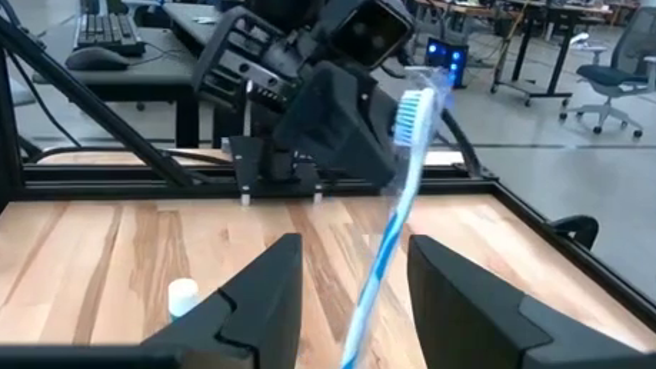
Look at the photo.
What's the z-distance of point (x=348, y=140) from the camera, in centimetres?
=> 27.6
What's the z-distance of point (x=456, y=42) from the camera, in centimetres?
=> 503.9
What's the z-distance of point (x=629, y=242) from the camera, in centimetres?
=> 256.2
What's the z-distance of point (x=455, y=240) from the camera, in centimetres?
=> 65.7
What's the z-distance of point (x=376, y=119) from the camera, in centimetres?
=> 29.5
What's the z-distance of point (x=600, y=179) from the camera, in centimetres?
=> 332.6
